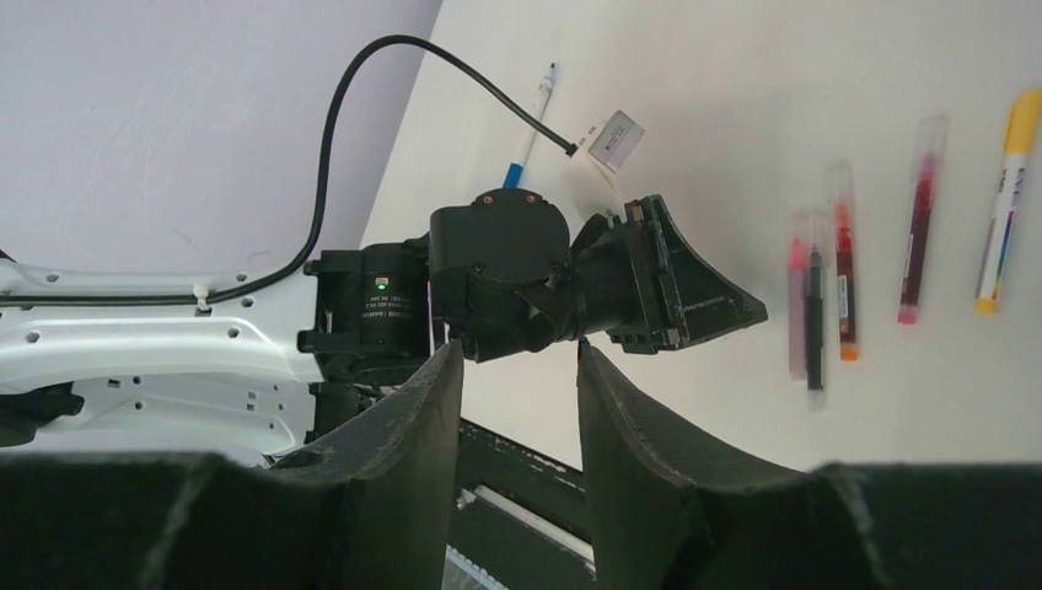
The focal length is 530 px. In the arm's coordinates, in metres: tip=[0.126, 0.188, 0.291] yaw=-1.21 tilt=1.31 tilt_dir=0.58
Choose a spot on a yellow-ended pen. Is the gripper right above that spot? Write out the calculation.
Yellow-ended pen: at (1010, 177)
Where the gripper would land: (789, 430)
Offset right in the picture ≈ 0.149 m
Offset up in the picture ≈ 0.139 m
Picture right, in the arm's axes = (cos(yaw), sin(yaw)) = (cos(-1.21), sin(-1.21)) = (0.353, -0.936)
Picture up, in the arm's axes = (-sin(yaw), cos(yaw)) = (0.936, 0.353)
Move = offset right × picture right + offset up × picture up = 0.149 × (0.353, -0.936) + 0.139 × (0.936, 0.353) = (0.183, -0.090) m
Target = tip + move = (0.126, 0.188) + (0.183, -0.090) = (0.309, 0.098) m
Length of the move = √(0.183² + (-0.090)²) = 0.204 m
Lined up (within 0.02 m)? 0.204 ≥ 0.02, so no
